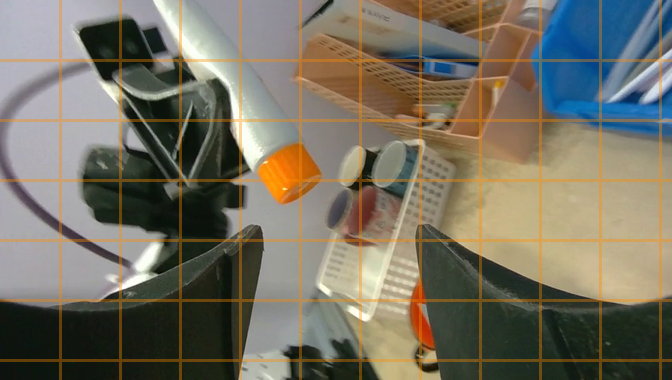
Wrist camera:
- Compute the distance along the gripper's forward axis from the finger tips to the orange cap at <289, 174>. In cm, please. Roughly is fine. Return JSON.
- {"estimate_cm": 3}
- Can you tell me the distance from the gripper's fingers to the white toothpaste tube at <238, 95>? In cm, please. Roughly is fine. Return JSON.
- {"estimate_cm": 8}
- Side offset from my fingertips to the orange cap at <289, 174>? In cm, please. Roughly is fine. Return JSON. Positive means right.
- {"right_cm": -2}
